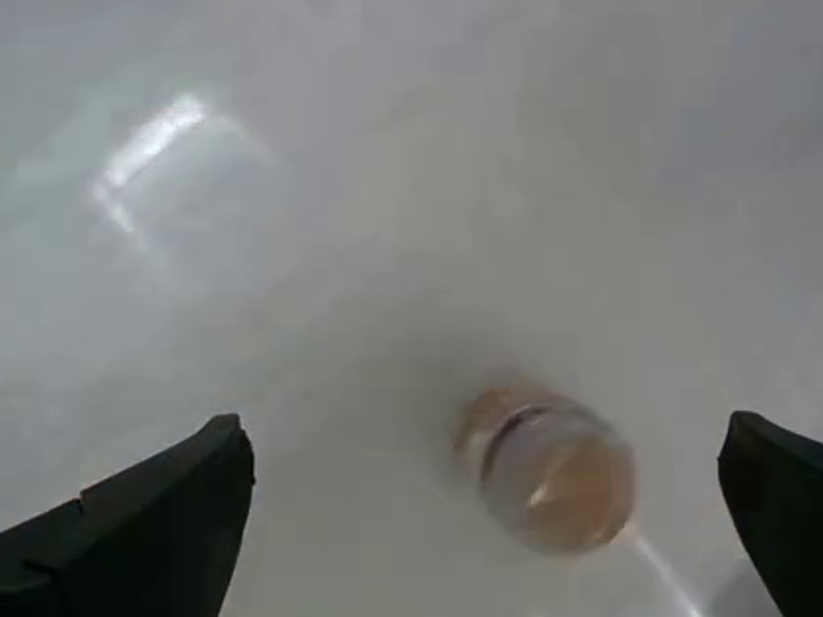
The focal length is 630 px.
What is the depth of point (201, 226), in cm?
18.8
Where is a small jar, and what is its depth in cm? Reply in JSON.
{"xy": [567, 470], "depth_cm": 16.9}
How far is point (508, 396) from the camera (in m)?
0.21
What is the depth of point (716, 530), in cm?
23.8
